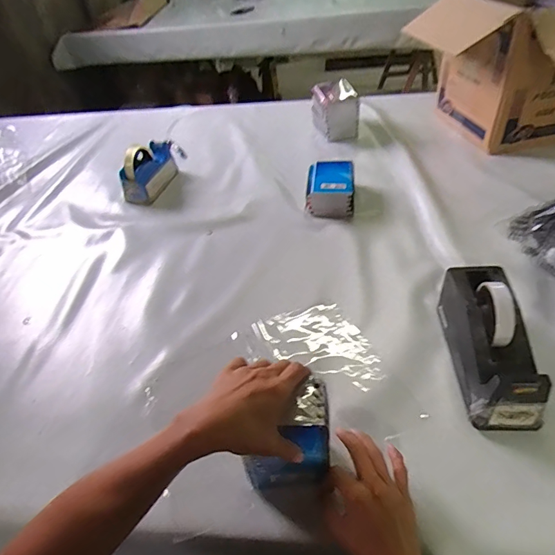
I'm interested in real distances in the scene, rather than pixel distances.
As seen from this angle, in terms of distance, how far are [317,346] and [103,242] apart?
1.676 feet

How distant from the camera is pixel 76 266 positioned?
79.4 centimetres

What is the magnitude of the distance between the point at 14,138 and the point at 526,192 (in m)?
1.36

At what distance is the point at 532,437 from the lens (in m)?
0.48

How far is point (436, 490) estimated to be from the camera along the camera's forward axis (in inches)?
17.78

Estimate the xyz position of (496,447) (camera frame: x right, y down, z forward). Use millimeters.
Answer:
(256, 198, 476)

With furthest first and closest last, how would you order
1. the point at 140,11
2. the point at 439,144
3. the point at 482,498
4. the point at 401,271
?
the point at 140,11, the point at 439,144, the point at 401,271, the point at 482,498

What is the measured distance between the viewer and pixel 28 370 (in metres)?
0.62

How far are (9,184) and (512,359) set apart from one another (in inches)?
44.65

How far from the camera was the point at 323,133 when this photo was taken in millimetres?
1088

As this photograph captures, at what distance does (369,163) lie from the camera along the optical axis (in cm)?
101.7

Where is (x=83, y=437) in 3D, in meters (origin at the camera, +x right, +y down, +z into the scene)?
(-0.259, 0.214, 0.544)

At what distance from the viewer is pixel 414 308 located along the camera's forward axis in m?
0.65

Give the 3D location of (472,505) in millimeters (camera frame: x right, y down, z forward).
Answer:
(210, 246, 439)

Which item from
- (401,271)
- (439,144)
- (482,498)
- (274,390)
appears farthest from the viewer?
(439,144)

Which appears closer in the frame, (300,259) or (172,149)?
(300,259)

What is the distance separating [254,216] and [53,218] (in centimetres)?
47.1

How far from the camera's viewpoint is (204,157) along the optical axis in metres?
1.09

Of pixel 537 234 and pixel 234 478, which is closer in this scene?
pixel 234 478

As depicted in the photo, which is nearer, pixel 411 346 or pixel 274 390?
pixel 274 390

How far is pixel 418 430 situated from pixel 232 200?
0.60 meters

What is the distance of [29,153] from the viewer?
1130 mm

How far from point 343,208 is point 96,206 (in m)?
0.59
